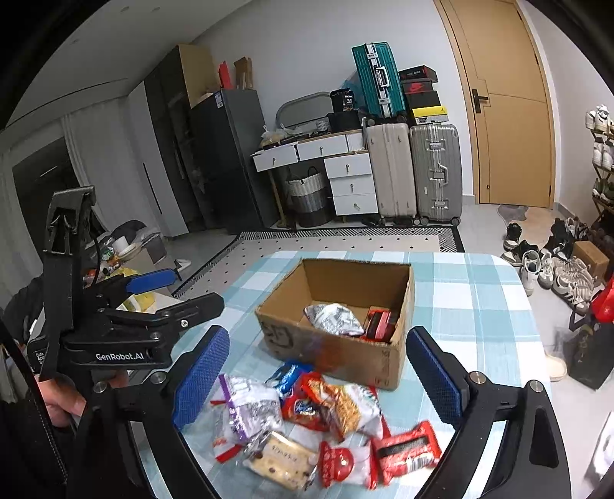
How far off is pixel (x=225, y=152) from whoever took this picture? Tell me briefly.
Somewhere near 1.79 m.
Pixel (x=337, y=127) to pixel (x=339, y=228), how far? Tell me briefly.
Roughly 0.80 m.
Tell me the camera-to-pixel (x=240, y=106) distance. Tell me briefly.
Roughly 1.65 m from the viewpoint.
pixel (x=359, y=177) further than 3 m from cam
No.
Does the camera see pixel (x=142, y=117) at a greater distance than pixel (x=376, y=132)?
Yes.
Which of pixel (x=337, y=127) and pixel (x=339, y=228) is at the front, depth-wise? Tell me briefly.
Pixel (x=337, y=127), I think.
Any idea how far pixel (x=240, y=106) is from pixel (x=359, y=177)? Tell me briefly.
approx 1.25 m
